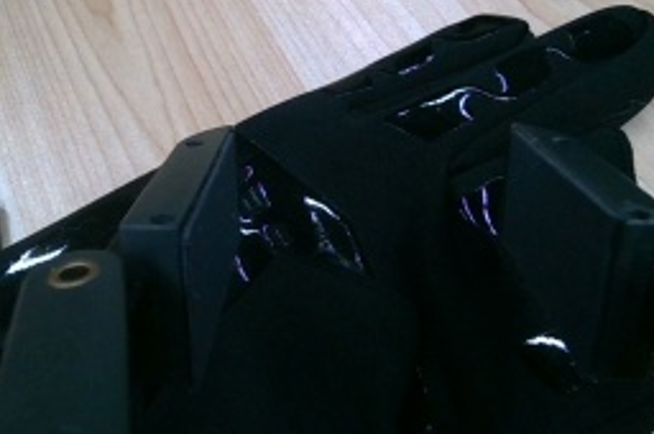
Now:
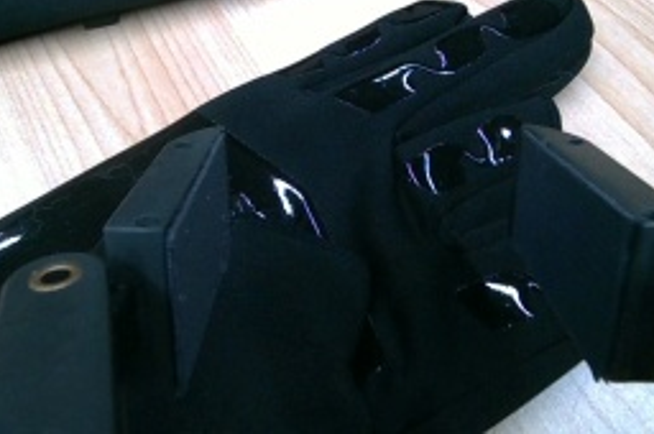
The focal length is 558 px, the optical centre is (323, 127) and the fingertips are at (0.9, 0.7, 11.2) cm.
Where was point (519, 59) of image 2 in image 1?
[588, 85]
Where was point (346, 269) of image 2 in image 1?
[392, 311]
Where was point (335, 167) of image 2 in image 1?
[384, 199]
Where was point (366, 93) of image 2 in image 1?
[419, 117]
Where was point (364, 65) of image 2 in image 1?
[416, 85]
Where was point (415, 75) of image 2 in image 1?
[472, 99]
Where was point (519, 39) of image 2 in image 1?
[588, 62]
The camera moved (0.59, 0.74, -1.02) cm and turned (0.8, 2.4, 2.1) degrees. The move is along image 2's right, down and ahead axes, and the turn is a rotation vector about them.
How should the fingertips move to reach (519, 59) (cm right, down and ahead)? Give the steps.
Same point in image 1: (588, 85)
Lens distortion: small
Corrected for the turn = (588, 85) rotated by (-0.8, -2.4, -2.1) degrees = (558, 84)
Parallax in x = 558 - 519 = 39 px
Pixels from centre = 558 - 323 = 235 px
Depth = (focal length · move right - pixels from centre · move ahead) / parallax = (558 · 0.59 - 235 · (-1.02)) / 39 = (329.22 - (-239.7)) / 39 = 568.92 / 39 = 14.6 cm
Right of the camera = (x - centre x) · depth / focal length = (519 - 323) · 14.6 / 558 = 5.1 cm
Down from the camera = (y - centre y) · depth / focal length = (59 - 127) · 14.6 / 558 = -1.8 cm
Offset = (right, down, depth) - fingertips = (5.1, -1.8, 14.6) - (0.9, 0.7, 11.2) = (4.2, -2.5, 3.4) cm
If I closed now, would that point be between the fingertips? no
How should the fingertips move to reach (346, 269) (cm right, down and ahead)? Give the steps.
Same point in image 1: (392, 311)
Lens distortion: small
Corrected for the turn = (392, 311) rotated by (-0.8, -2.4, -2.1) degrees = (375, 317)
Parallax in y = 317 - 269 = 48 px
Pixels from centre = 317 - 127 = 190 px
Depth = (focal length · move down - pixels from centre · move ahead) / parallax = (558 · 0.74 - 190 · (-1.02)) / 48 = (412.92 - (-193.8)) / 48 = 606.72 / 48 = 12.6 cm
Right of the camera = (x - centre x) · depth / focal length = (346 - 323) · 12.6 / 558 = 0.5 cm
Down from the camera = (y - centre y) · depth / focal length = (269 - 127) · 12.6 / 558 = 3.2 cm
Offset = (right, down, depth) - fingertips = (0.5, 3.2, 12.6) - (0.9, 0.7, 11.2) = (-0.4, 2.5, 1.4) cm
If I closed now, would that point be between the fingertips? no
